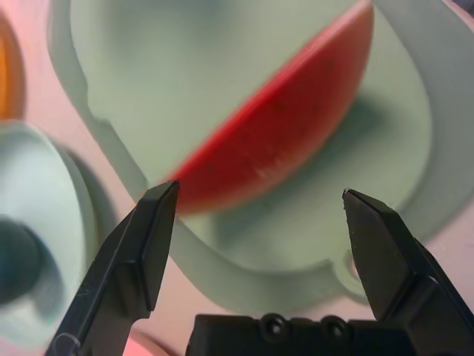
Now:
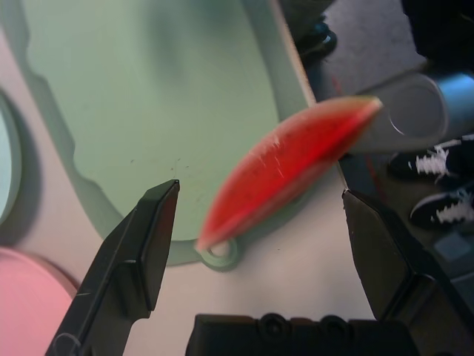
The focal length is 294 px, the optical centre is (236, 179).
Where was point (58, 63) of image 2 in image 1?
[112, 100]
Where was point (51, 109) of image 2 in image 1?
[114, 151]
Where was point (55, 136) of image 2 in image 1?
[123, 180]
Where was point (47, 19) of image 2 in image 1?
[95, 62]
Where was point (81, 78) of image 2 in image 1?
[136, 105]
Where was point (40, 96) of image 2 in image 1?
[102, 142]
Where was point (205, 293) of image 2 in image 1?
hidden
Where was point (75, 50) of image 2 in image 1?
[125, 78]
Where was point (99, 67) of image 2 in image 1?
[151, 85]
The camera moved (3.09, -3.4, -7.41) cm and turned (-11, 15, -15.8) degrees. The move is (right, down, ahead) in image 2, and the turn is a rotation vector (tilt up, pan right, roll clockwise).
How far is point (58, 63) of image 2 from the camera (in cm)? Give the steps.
Match in image 1: (112, 100)
Lens distortion: small
Corrected for the turn = (112, 100) rotated by (11, -15, 15.8) degrees = (35, -36)
Parallax in y = -36 - 63 = -99 px
Pixels from centre = -36 - 179 = -215 px
Depth = (focal length * move down - pixels from centre * move ahead) / parallax = (294 * (-3.4) - (-215) * (-7.41)) / (-99) = (-999.6 - 1593.15) / (-99) = -2592.75 / (-99) = 26.2 cm
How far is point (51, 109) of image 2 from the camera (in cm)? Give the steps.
Match in image 1: (114, 151)
Lens distortion: small
Corrected for the turn = (114, 151) rotated by (11, -15, 15.8) degrees = (25, 31)
Parallax in y = 31 - 109 = -78 px
Pixels from centre = 31 - 179 = -148 px
Depth = (focal length * move down - pixels from centre * move ahead) / parallax = (294 * (-3.4) - (-148) * (-7.41)) / (-78) = (-999.6 - 1096.68) / (-78) = -2096.28 / (-78) = 26.9 cm
